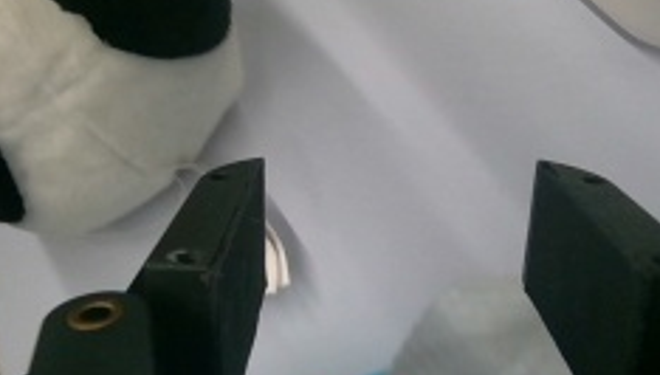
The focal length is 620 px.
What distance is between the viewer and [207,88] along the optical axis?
9.36 inches

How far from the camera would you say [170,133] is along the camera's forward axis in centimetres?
23.6

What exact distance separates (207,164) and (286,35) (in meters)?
0.076

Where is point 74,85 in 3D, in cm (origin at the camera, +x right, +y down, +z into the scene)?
(-8.7, -3.5, 20.8)

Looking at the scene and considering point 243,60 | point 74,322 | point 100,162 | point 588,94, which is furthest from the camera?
point 243,60

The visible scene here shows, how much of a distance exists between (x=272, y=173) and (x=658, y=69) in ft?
0.551

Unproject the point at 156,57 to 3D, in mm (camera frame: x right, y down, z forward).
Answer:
(-61, -46, 214)

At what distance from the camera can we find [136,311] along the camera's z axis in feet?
0.223

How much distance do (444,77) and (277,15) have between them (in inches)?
3.68

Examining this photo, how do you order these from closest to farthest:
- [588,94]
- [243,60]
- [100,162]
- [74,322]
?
[74,322], [100,162], [588,94], [243,60]

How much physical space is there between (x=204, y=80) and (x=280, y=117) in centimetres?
5.4

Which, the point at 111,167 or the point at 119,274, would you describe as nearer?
the point at 111,167

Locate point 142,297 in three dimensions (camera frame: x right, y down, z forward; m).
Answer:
(-0.022, 0.013, 0.072)

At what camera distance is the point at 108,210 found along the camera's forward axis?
242 millimetres

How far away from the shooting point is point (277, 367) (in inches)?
9.30

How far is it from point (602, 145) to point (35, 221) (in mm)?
222

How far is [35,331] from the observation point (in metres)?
0.266

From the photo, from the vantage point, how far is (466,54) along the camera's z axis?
10.71 inches

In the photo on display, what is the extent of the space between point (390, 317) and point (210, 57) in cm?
12.0

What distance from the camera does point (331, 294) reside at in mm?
243

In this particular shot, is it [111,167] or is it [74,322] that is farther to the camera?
[111,167]

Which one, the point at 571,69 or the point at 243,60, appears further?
the point at 243,60

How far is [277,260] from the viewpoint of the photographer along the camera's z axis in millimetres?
249
